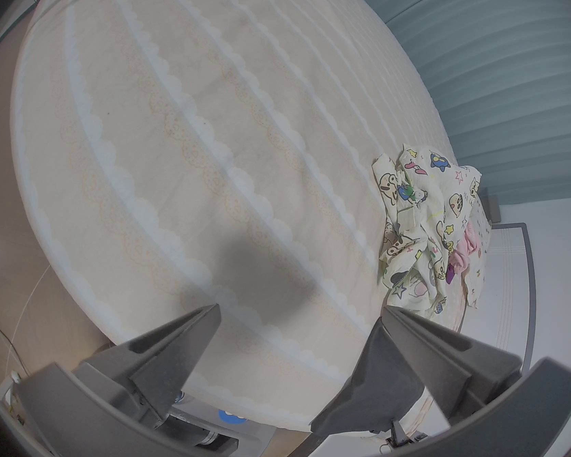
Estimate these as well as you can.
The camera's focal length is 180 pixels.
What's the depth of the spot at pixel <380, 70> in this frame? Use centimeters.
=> ~31.5 centimeters
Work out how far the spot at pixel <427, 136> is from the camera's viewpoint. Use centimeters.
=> ~44.0 centimeters
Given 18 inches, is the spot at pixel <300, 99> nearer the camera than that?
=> Yes
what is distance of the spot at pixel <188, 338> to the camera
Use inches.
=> ~2.7 inches
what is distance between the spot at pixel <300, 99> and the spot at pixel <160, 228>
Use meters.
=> ~0.200 meters
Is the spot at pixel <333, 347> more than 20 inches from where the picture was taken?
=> No
